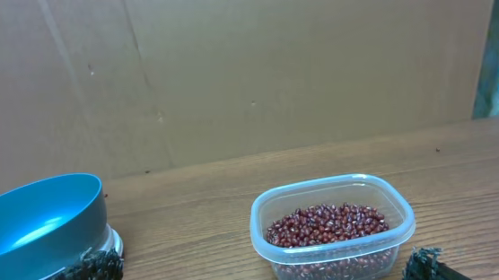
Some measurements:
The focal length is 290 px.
How far sideways must you move the gripper to be aligned with the light-blue bowl located at (x=43, y=221)? Answer: left by 30.8cm
Quick check: fingertips to the light-blue bowl located at (x=43, y=221), along the approach axis, how far? Answer: 25.4cm
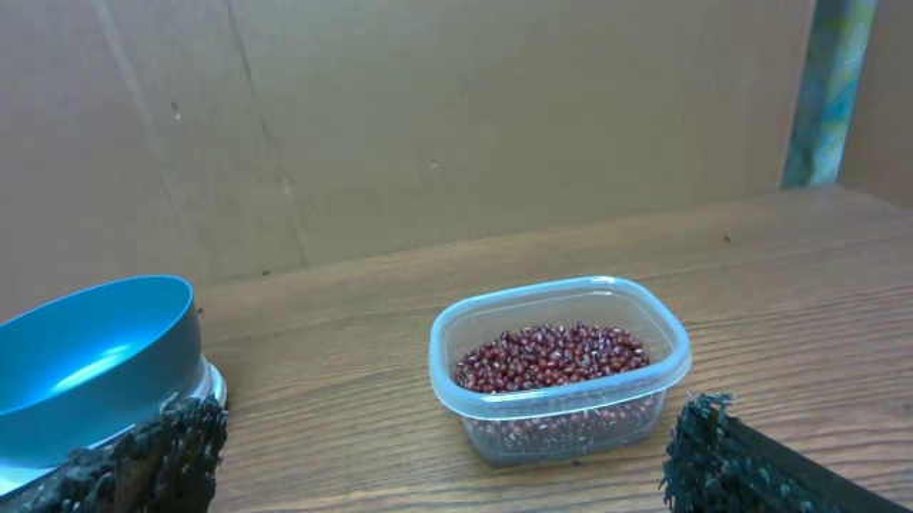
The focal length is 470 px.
How far sideways must you move the gripper to be aligned with the blue bowl located at (x=100, y=351)? Answer: left by 30.7cm
Quick check: fingertips to the blue bowl located at (x=100, y=351), along the approach axis, how far? Answer: 25.4cm
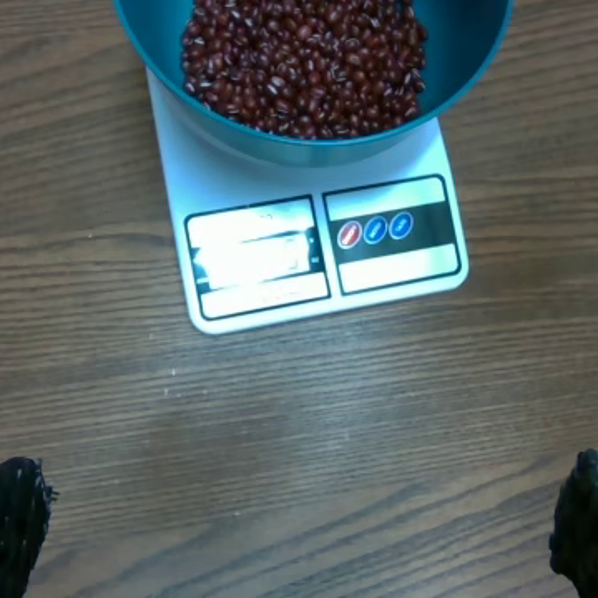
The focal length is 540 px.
How far sideways must you move the gripper to be aligned with the light-blue bowl located at (x=465, y=24)? Answer: right by 7.4cm
Quick check: fingertips to the light-blue bowl located at (x=465, y=24), along the approach axis, how far? Answer: 21.8cm
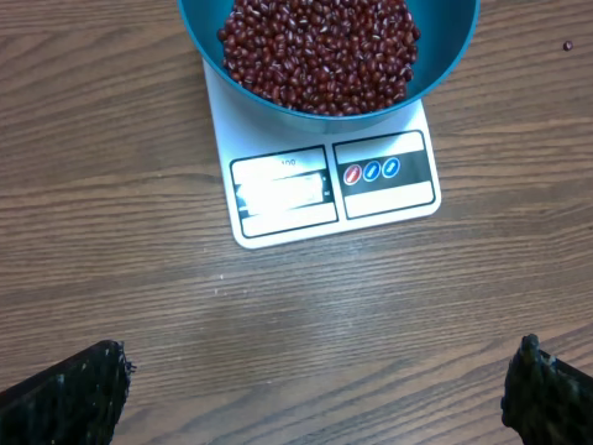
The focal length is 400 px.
How far sideways must you move the gripper to be aligned with the white scale located at (x=315, y=186)? Answer: left by 0.5cm
Quick check: fingertips to the light-blue bowl located at (x=444, y=17), along the approach axis, how far? Answer: 21.2cm
